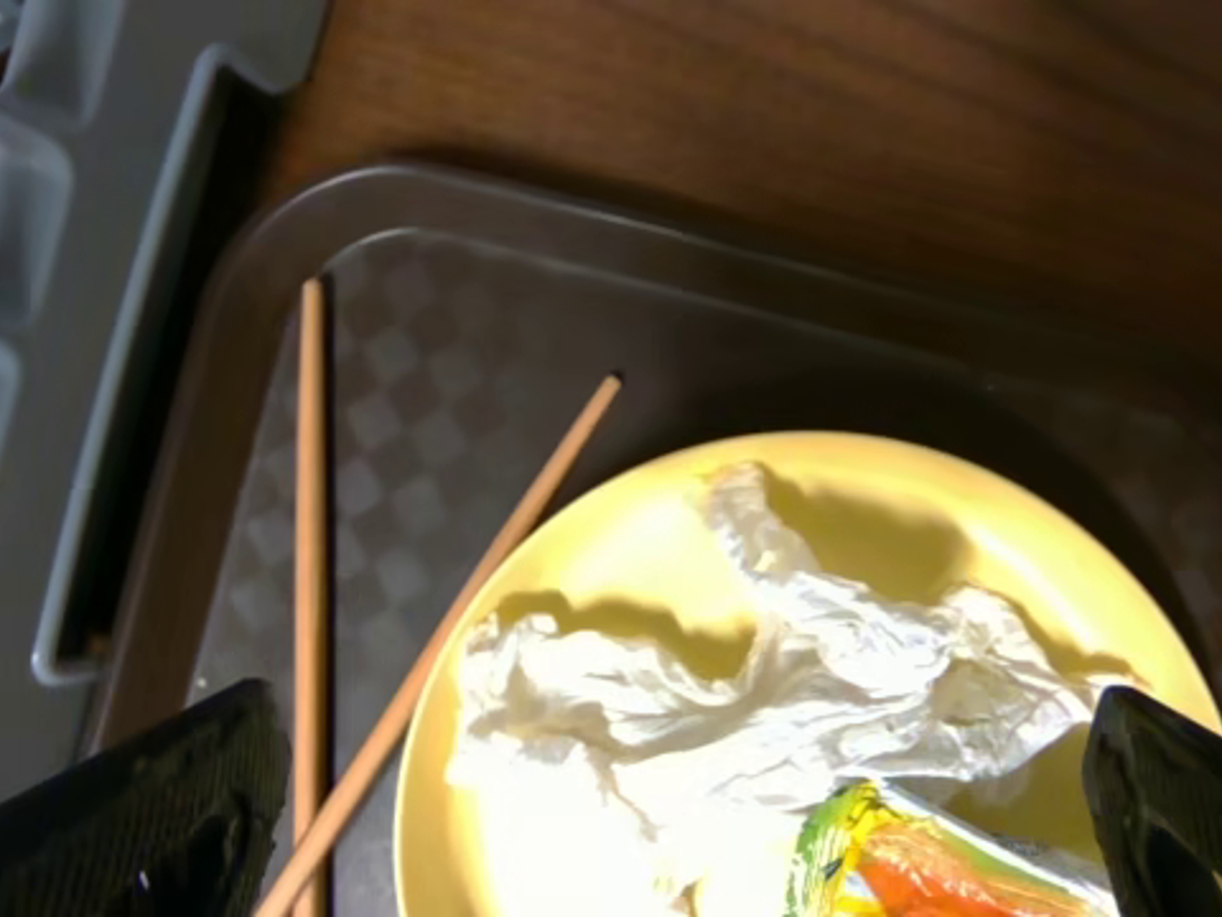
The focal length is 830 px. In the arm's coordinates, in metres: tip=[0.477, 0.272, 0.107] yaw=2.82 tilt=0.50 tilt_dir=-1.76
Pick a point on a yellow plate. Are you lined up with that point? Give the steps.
Yellow plate: at (917, 523)
Where the gripper would land: (705, 630)
Gap right in the picture: about 0.050 m
Gap up in the picture: about 0.026 m
Picture right, in the arm's axes = (cos(yaw), sin(yaw)) = (cos(2.82), sin(2.82)) = (-0.949, 0.316)
Picture up, in the arm's axes = (-sin(yaw), cos(yaw)) = (-0.316, -0.949)
Move = gap right * picture right + gap up * picture up = 0.050 * (-0.949, 0.316) + 0.026 * (-0.316, -0.949) = (-0.056, -0.009) m
New position = tip + move = (0.477, 0.272) + (-0.056, -0.009) = (0.421, 0.263) m
Distance to move = sqrt((-0.056)^2 + (-0.009)^2) = 0.057 m
Lined up (within 0.02 m)? 0.057 >= 0.02, so no
